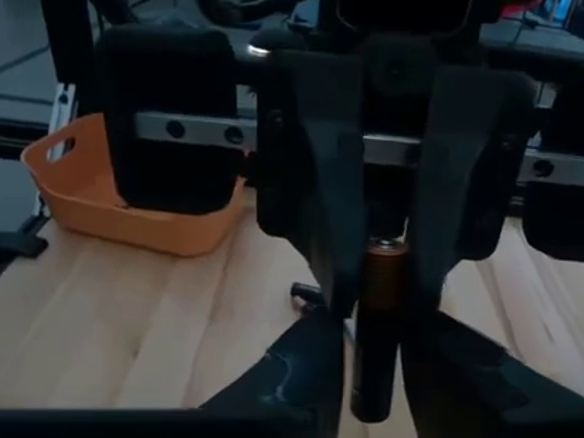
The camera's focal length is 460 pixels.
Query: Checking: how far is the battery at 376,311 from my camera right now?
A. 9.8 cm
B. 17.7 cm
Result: A
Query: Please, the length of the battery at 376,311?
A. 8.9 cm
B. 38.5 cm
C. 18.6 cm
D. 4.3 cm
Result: D
